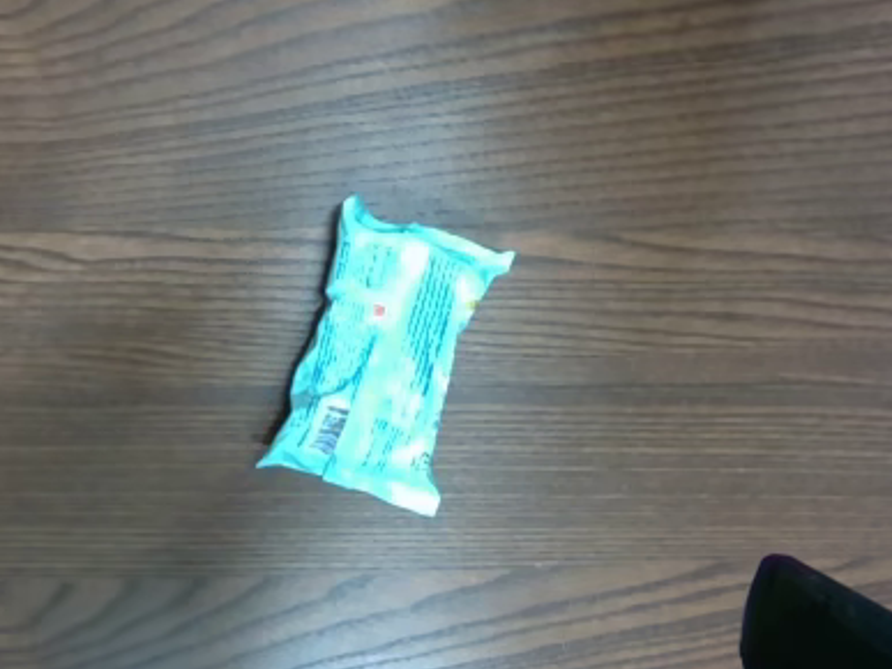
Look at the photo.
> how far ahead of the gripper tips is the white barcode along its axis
208 millimetres
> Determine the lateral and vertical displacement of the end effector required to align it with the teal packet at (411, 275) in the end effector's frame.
32 millimetres right, 49 millimetres down
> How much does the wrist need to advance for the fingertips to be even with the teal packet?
233 millimetres
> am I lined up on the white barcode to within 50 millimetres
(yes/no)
no
